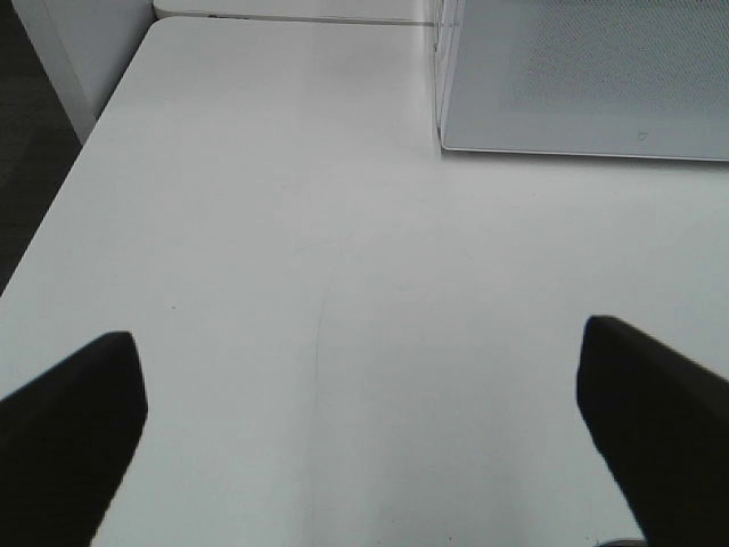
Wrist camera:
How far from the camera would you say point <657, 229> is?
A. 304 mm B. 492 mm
B
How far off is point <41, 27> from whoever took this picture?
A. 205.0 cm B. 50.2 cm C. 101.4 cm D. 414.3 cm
B
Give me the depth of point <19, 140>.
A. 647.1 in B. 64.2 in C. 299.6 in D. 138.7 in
B
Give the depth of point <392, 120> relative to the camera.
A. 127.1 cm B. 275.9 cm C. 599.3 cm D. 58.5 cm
D
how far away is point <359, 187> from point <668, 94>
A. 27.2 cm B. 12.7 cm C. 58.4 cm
A
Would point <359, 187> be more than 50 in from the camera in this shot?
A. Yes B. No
B
